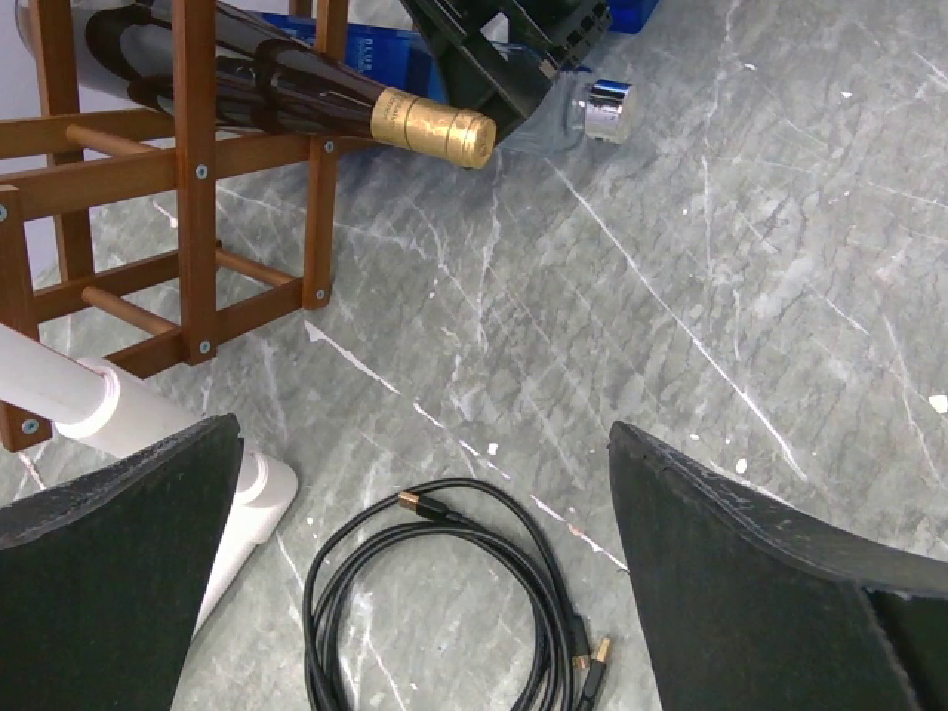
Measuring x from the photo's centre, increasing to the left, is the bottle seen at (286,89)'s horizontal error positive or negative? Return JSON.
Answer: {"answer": "positive"}
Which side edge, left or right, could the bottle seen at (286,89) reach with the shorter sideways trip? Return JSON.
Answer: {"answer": "left"}
